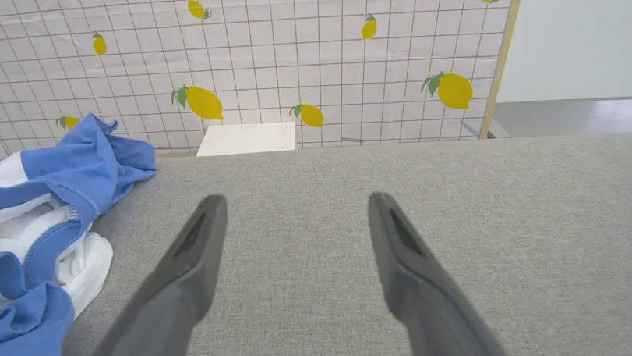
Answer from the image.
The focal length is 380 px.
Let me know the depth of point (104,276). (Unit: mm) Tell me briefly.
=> Point (104,276) has a depth from the camera of 276 mm.
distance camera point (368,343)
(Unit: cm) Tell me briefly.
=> In this image, the depth of point (368,343) is roughly 23.5 cm.
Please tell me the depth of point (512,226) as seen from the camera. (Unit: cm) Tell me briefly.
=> Looking through the camera, point (512,226) is about 31.7 cm away.
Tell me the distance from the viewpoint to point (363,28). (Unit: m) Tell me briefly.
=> Looking through the camera, point (363,28) is about 0.831 m away.
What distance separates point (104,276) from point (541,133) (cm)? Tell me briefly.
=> The vector from point (104,276) to point (541,133) has a length of 116.3 cm.
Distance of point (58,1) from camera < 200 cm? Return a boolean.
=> True
